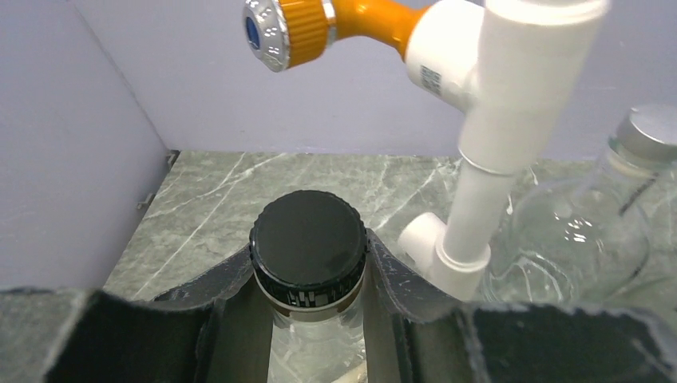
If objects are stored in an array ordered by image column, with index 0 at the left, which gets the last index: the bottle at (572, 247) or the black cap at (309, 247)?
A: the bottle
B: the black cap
A: the bottle
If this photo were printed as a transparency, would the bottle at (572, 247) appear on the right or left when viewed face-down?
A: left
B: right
A: left
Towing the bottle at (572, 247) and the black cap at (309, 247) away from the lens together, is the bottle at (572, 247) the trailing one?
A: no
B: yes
A: no
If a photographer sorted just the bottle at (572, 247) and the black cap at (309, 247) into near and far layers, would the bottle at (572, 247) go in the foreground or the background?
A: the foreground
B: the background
B: the background
